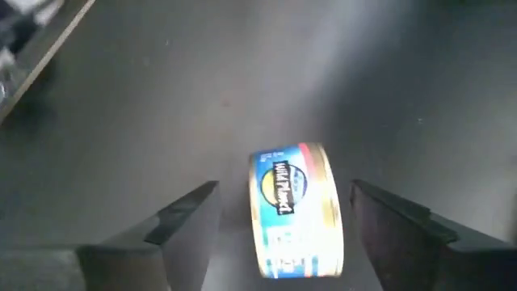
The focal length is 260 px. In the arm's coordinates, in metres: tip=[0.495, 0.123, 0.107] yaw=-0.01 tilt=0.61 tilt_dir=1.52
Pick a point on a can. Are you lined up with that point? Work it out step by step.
Can: pixel (295, 205)
Where the gripper would land, going straight down: (284, 193)
Gap right in the image ≈ 0.004 m
Gap up in the image ≈ -0.005 m
Image right, in the arm's axes = (cos(yaw), sin(yaw)) = (cos(-0.01), sin(-0.01)) = (1.000, -0.010)
Image up, in the arm's axes = (-sin(yaw), cos(yaw)) = (0.010, 1.000)
Move = gap right * image right + gap up * image up = 0.004 * (1.000, -0.010) + (-0.005) * (0.010, 1.000) = (0.004, -0.005) m
Goal = tip + move = (0.495, 0.123) + (0.004, -0.005) = (0.499, 0.118) m
Distance to move = sqrt(0.004^2 + (-0.005)^2) = 0.006 m
Lined up (within 0.02 m)? 0.006 < 0.02, so yes
